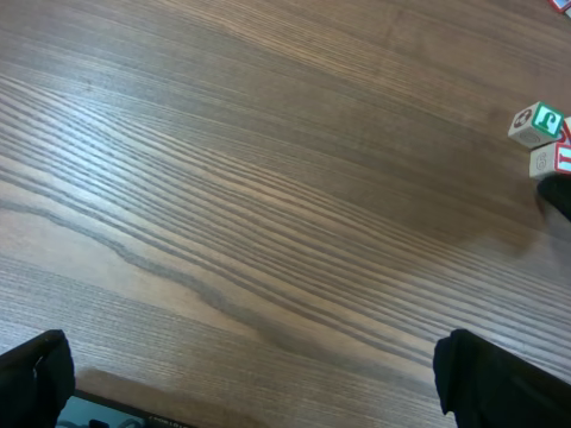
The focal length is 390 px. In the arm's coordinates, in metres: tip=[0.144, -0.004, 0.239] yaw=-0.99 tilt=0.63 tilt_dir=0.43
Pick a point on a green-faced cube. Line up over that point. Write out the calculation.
Green-faced cube: pixel (538, 120)
Where the gripper would land: (228, 300)
Gap right in the picture ≈ 0.292 m
Gap up in the picture ≈ 0.171 m
Picture right, in the arm's axes = (cos(yaw), sin(yaw)) = (cos(-0.99), sin(-0.99)) = (0.549, -0.836)
Picture up, in the arm's axes = (-sin(yaw), cos(yaw)) = (0.836, 0.549)
Move = gap right × picture right + gap up × picture up = 0.292 × (0.549, -0.836) + 0.171 × (0.836, 0.549) = (0.303, -0.150) m
Goal = tip + move = (0.144, -0.004) + (0.303, -0.150) = (0.447, -0.154) m
Length of the move = √(0.303² + (-0.150)²) = 0.338 m
Lined up before the move (within 0.02 m)? 0.338 ≥ 0.02, so no
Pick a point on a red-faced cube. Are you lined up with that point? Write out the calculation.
Red-faced cube: pixel (557, 158)
Where the gripper would land: (228, 300)
Gap right in the picture ≈ 0.305 m
Gap up in the picture ≈ 0.133 m
Picture right, in the arm's axes = (cos(yaw), sin(yaw)) = (cos(-0.99), sin(-0.99)) = (0.549, -0.836)
Picture up, in the arm's axes = (-sin(yaw), cos(yaw)) = (0.836, 0.549)
Move = gap right × picture right + gap up × picture up = 0.305 × (0.549, -0.836) + 0.133 × (0.836, 0.549) = (0.279, -0.182) m
Goal = tip + move = (0.144, -0.004) + (0.279, -0.182) = (0.423, -0.186) m
Length of the move = √(0.279² + (-0.182)²) = 0.333 m
Lined up (within 0.02 m)? 0.333 ≥ 0.02, so no
